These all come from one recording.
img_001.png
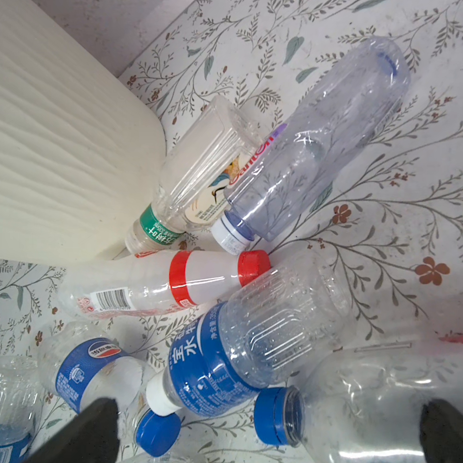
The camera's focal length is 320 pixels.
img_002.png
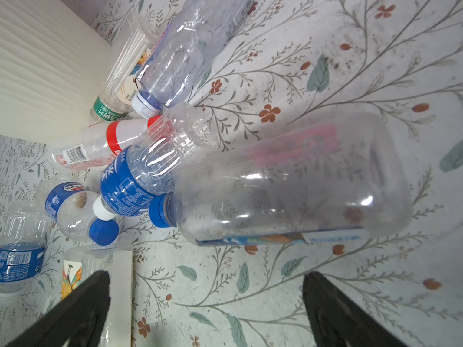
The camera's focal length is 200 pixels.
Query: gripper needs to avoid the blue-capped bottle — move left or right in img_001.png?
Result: Left.
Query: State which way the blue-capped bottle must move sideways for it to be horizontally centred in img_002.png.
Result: Right.
